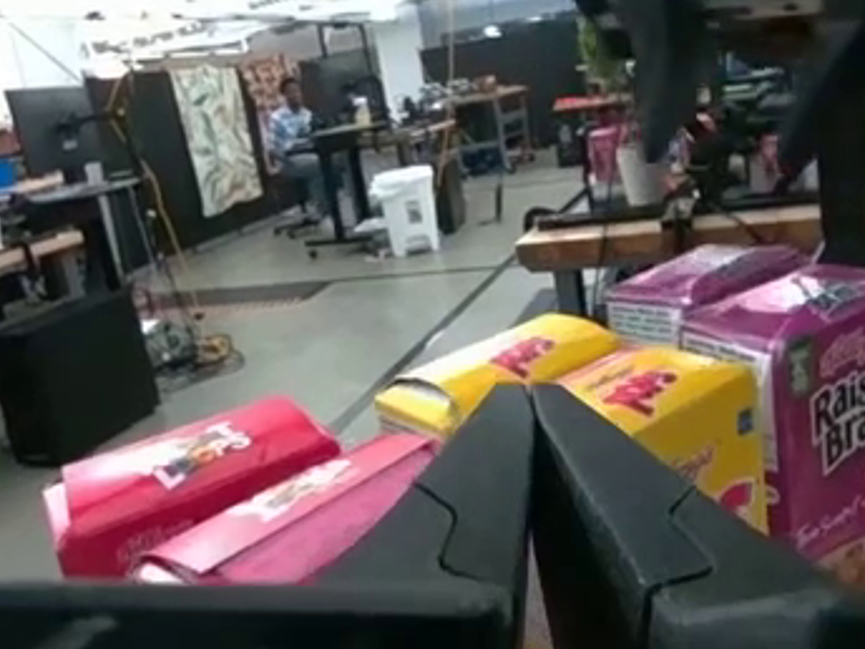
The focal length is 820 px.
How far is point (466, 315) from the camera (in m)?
4.14
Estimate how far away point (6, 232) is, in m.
3.60
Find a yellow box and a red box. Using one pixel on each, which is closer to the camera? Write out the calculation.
Yellow box: at (551, 345), depth: about 24.7 cm
Red box: at (139, 491), depth: about 20.3 cm
Compare the depths: 20.3 < 24.7
Answer: red box
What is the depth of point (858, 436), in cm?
26.1
